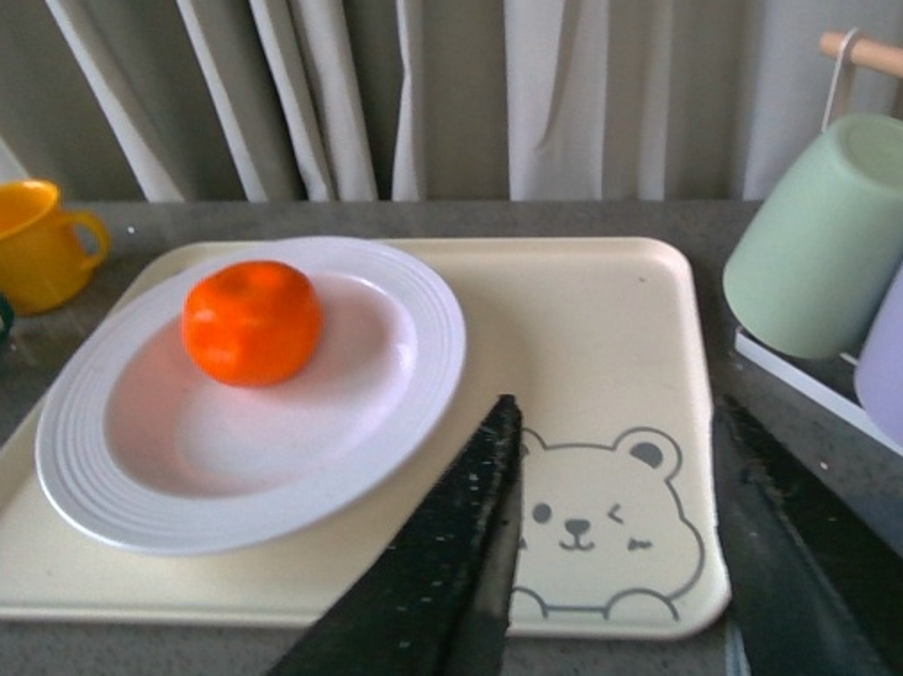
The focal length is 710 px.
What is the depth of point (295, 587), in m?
0.320
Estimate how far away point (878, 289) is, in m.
0.307
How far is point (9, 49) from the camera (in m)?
0.537
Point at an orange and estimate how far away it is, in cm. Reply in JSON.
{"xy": [250, 318], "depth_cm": 37.9}
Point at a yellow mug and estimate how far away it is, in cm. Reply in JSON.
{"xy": [41, 264], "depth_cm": 47.1}
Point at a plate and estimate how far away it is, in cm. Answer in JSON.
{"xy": [163, 461], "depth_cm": 36.6}
